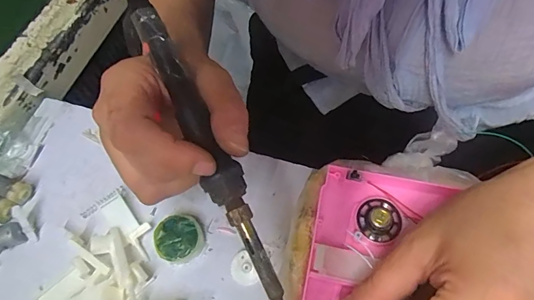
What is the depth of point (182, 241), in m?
0.26
